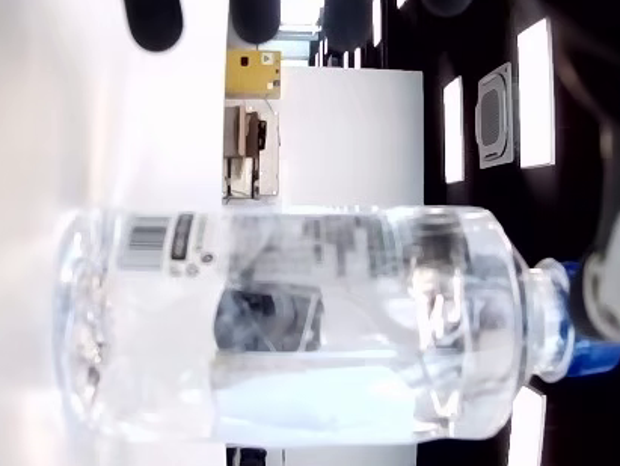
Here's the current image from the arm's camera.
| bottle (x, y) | (x=296, y=323) |
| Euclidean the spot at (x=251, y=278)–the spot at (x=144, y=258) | 26 mm. |
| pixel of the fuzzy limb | No fuzzy limb in view. |
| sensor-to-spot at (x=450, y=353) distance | 141 mm. |
